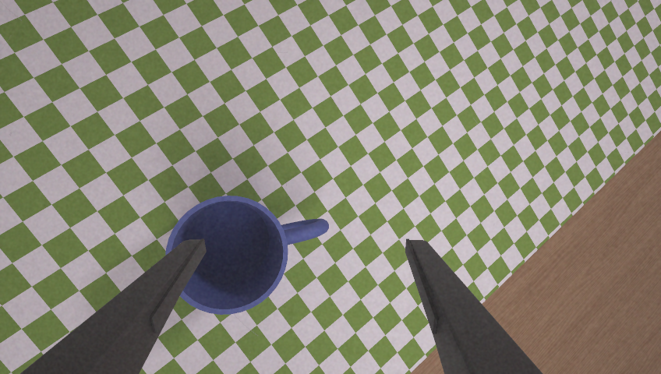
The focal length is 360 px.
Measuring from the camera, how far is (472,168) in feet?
1.16

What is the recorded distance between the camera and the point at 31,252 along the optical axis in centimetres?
24.6

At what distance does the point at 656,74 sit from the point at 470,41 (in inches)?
10.60

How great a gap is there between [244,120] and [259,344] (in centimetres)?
18.2

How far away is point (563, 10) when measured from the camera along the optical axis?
1.300 feet

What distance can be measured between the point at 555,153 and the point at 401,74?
0.639 feet

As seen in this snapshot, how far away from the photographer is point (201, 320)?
0.901ft

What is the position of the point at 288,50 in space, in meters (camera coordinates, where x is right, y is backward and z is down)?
(-0.036, -0.305, -0.117)

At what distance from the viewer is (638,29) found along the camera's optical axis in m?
0.43

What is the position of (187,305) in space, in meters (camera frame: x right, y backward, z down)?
(-0.110, -0.272, 0.091)

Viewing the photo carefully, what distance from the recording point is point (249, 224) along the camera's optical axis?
284 millimetres

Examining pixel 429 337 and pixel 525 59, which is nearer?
pixel 429 337

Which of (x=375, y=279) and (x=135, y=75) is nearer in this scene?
(x=135, y=75)

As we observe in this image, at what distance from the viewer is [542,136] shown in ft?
1.24

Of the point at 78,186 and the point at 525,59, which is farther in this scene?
the point at 525,59

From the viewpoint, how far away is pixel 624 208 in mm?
1568

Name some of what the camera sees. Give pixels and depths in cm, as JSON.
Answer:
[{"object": "mug", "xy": [238, 252], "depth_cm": 28.1}]

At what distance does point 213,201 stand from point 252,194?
0.268ft
